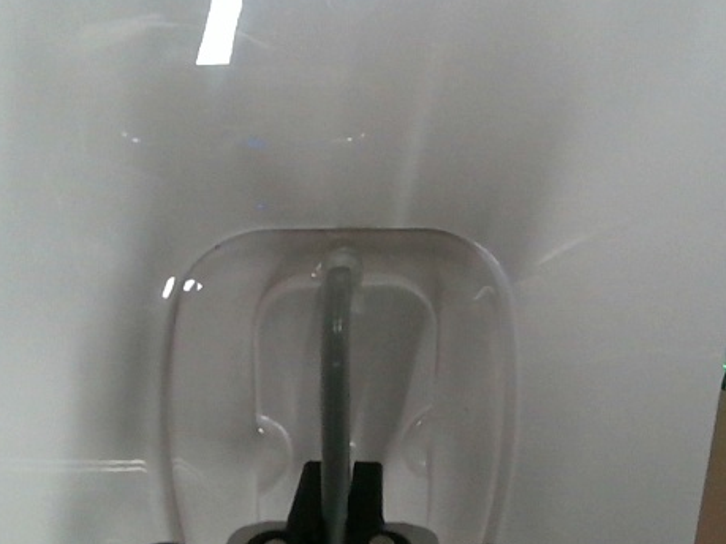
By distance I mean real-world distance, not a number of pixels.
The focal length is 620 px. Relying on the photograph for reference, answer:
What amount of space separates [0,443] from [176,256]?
66 mm

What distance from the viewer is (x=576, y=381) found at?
167 millimetres

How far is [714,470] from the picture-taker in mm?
647

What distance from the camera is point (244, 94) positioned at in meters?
0.147

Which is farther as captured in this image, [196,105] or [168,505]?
[168,505]

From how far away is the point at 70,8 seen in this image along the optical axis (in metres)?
0.137

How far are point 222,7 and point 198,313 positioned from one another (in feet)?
0.246

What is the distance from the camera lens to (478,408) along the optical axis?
6.56 inches

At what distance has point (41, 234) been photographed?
0.497 feet

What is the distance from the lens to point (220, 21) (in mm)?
141

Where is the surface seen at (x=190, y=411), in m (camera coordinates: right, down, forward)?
(-0.046, 0.037, 0.165)

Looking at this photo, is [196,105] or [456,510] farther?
[456,510]

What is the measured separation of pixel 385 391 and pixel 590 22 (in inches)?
4.15

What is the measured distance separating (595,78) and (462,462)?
107mm

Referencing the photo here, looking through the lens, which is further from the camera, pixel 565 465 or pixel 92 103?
pixel 565 465

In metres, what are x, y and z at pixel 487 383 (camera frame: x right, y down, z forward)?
(0.034, 0.030, 0.165)

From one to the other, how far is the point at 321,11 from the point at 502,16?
43mm

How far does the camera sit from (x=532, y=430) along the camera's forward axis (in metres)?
0.168

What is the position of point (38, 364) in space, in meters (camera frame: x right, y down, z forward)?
(-0.083, 0.024, 0.158)

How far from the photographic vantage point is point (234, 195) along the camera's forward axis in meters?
0.155
